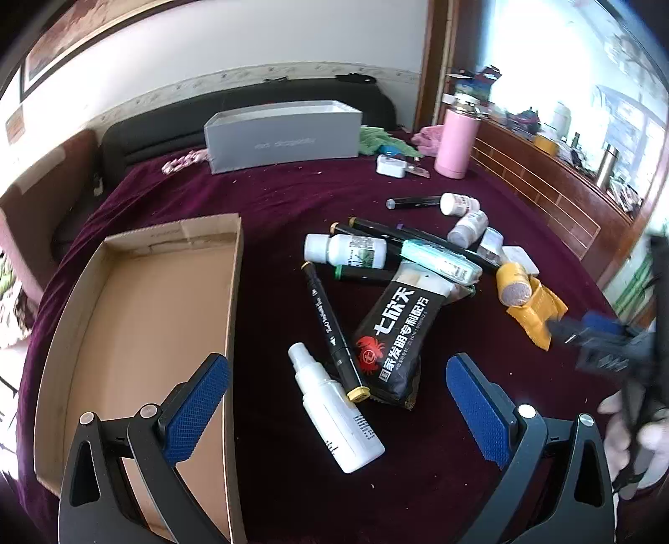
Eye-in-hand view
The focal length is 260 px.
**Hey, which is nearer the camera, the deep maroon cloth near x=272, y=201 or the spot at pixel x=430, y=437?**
For the deep maroon cloth near x=272, y=201 versus the spot at pixel x=430, y=437, closer to the camera is the spot at pixel x=430, y=437.

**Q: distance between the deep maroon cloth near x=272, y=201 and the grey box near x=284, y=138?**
As the crow flies, the deep maroon cloth near x=272, y=201 to the grey box near x=284, y=138 is 14.4 centimeters.

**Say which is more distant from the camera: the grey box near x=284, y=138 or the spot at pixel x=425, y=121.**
Depth comparison of the grey box near x=284, y=138 and the spot at pixel x=425, y=121: the farther is the spot at pixel x=425, y=121.

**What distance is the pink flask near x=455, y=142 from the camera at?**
The pink flask near x=455, y=142 has a depth from the camera of 38.7 centimeters.

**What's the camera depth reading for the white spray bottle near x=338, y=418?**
The z-distance from the camera to the white spray bottle near x=338, y=418 is 13.2 centimeters.

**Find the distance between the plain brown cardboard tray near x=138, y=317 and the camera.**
Along the camera's viewing axis, the plain brown cardboard tray near x=138, y=317 is 19.4 centimeters out.

